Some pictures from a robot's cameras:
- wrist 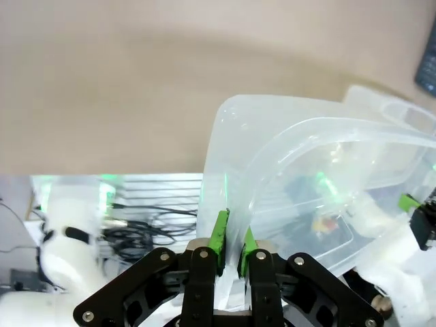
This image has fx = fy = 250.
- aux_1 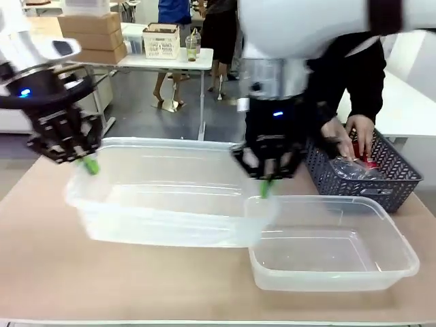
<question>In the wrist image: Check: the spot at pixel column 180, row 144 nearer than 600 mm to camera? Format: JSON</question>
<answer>{"value": true}</answer>
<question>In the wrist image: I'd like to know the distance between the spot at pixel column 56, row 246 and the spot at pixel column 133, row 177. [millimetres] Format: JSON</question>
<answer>{"value_mm": 261}</answer>
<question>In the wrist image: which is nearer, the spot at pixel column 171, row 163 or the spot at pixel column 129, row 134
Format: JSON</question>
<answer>{"value": "spot at pixel column 129, row 134"}</answer>
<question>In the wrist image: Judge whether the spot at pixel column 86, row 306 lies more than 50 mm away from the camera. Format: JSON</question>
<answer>{"value": true}</answer>
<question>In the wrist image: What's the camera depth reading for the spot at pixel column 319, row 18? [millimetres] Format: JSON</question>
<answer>{"value_mm": 310}</answer>
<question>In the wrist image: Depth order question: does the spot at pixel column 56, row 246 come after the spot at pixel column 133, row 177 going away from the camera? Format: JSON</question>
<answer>{"value": false}</answer>
